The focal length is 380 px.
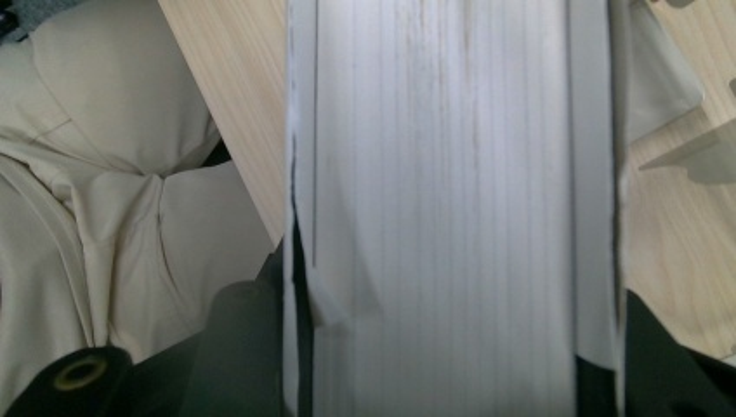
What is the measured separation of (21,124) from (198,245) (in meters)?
0.196

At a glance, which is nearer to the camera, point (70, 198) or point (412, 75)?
point (412, 75)

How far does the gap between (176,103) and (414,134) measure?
40.7cm

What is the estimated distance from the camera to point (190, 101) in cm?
40.7

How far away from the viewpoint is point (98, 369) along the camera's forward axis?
0.058 metres

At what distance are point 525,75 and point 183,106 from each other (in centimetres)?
41.7

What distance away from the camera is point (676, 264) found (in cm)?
26.5

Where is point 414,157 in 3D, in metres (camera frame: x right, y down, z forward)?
(0.008, -0.009, 0.066)

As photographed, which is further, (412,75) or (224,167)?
(224,167)

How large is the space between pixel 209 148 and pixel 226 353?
1.423 ft

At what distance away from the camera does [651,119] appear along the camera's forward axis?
0.866ft

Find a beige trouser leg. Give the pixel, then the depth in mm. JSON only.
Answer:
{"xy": [106, 193], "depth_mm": 366}

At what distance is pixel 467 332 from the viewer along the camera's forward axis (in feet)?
0.216

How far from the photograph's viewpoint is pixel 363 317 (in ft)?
0.222

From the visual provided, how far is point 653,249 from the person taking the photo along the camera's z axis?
26.6 centimetres

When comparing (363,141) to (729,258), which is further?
(729,258)

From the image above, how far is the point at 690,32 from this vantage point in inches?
10.33

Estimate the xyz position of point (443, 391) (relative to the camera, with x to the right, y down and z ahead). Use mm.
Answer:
(14, 32, 67)
